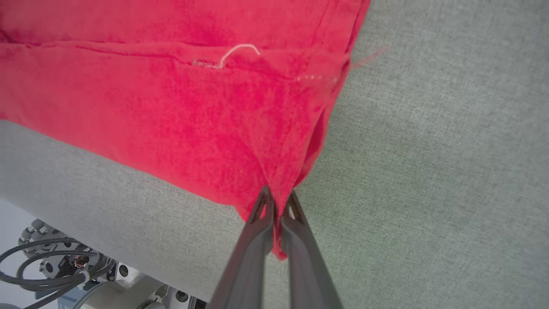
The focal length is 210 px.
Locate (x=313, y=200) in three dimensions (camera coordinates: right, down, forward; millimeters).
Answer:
(26, 30, 139)

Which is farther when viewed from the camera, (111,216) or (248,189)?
(111,216)

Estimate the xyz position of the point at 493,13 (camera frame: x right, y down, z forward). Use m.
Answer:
(0.122, -0.079, 0.110)

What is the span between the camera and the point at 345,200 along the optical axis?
135mm

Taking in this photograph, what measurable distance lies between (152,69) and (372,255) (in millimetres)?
189

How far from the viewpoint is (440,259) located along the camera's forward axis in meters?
0.131

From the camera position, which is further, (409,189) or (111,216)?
(111,216)

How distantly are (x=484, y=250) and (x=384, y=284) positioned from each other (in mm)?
64

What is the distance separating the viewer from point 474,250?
4.96 inches

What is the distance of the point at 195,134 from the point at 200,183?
3.3cm

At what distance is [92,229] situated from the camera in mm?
187

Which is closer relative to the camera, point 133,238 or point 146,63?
point 146,63

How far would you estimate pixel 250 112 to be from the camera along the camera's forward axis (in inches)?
5.04

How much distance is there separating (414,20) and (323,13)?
5.2cm

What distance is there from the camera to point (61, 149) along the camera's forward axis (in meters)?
0.174

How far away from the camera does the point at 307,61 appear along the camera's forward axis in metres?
0.117

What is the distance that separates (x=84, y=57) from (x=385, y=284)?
0.258 m

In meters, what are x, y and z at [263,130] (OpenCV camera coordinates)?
(-0.006, -0.014, 0.126)

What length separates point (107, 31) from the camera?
0.456ft

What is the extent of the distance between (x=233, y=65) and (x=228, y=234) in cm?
11.6

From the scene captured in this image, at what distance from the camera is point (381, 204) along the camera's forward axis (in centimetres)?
13.2
